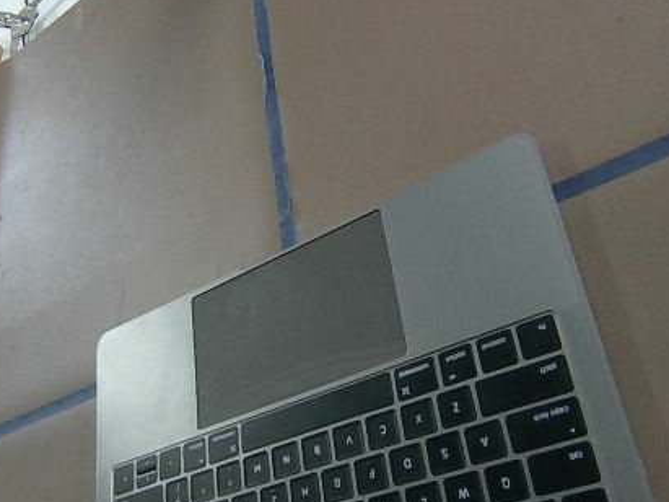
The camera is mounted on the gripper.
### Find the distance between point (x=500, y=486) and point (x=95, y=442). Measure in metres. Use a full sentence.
A straight line from point (x=500, y=486) to point (x=95, y=442) would be 0.279 m long.

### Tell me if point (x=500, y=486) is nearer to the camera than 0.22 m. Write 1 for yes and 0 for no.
0

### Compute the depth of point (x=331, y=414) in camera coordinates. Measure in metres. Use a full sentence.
Point (x=331, y=414) has a depth from the camera of 0.371 m.

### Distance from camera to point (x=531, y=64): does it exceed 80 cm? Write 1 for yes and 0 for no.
0

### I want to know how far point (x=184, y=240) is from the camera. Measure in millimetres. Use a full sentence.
The distance from the camera to point (x=184, y=240) is 498 mm.

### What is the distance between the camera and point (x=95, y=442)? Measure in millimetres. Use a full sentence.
The distance between the lens and point (x=95, y=442) is 474 mm.

